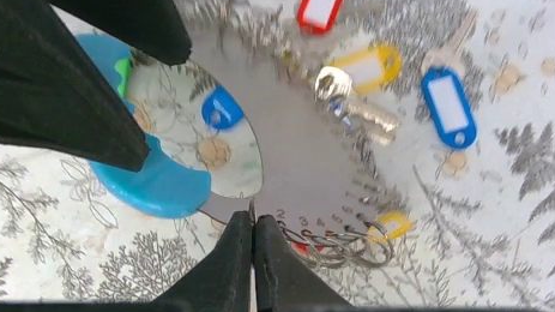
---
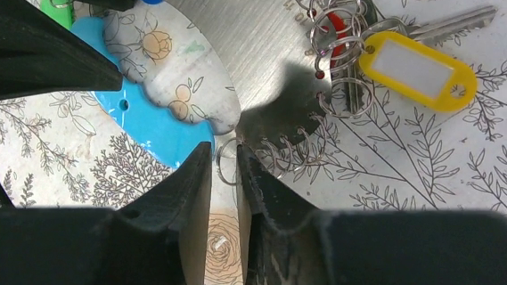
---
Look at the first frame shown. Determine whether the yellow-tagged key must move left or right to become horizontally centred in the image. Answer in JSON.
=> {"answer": "left"}
